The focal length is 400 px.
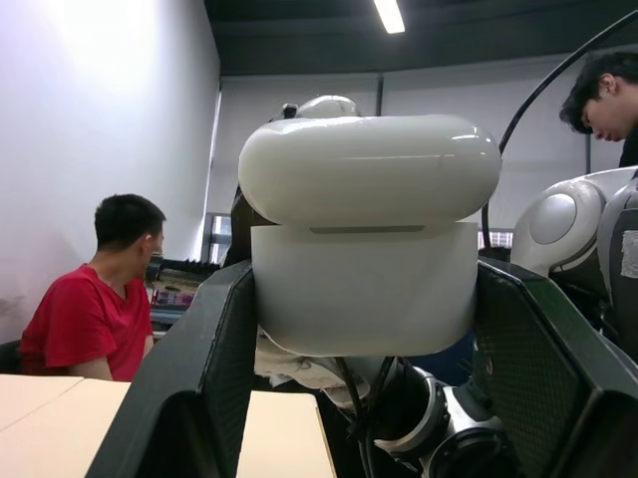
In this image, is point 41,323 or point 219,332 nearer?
point 219,332

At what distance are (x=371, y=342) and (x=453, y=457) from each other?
229mm

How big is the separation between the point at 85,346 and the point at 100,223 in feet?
1.04

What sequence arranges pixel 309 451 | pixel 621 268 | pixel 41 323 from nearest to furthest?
pixel 621 268 → pixel 309 451 → pixel 41 323

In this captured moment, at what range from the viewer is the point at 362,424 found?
0.25 meters

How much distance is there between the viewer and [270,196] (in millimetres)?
79

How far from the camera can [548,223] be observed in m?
0.27

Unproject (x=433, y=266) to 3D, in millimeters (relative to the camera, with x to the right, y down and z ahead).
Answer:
(26, 5, 86)

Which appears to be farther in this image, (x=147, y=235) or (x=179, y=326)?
(x=147, y=235)

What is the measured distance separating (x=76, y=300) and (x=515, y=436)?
105.0cm

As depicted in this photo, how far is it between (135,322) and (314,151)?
115.9cm

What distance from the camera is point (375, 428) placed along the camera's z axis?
0.26m

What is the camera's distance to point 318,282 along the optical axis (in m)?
0.09

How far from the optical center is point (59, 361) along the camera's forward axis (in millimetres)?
899

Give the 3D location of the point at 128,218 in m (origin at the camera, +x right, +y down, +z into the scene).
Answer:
(-0.486, -0.066, 1.031)

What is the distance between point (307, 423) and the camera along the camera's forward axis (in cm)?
59.4

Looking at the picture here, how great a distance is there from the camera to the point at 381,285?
8.7 cm

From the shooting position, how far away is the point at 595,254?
237 mm

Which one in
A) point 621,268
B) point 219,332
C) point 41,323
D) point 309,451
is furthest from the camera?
point 41,323

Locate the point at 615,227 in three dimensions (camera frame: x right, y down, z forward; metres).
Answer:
(0.166, -0.009, 0.213)

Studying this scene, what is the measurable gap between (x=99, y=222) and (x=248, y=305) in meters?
1.10

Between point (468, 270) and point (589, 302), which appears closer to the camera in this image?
point (468, 270)
